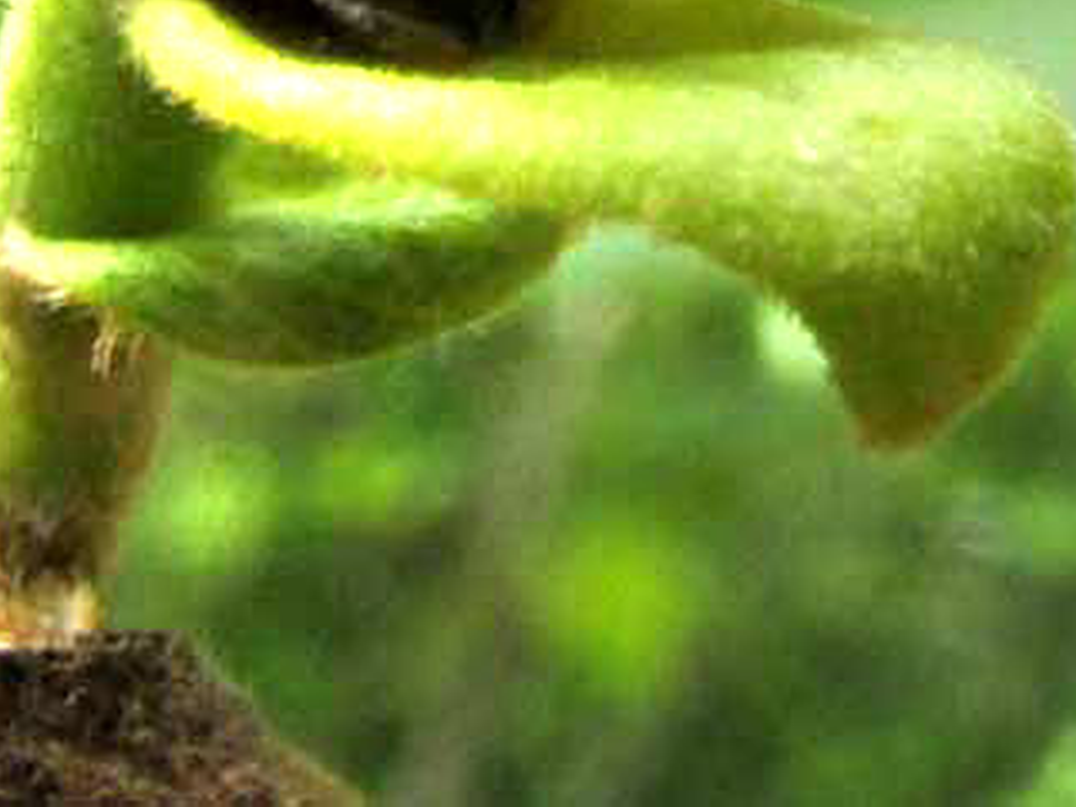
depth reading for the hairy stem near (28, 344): 0.052 meters.
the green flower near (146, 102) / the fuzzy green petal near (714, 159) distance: 0.009 meters.
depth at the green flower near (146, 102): 0.051 meters.
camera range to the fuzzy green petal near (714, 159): 0.045 meters.
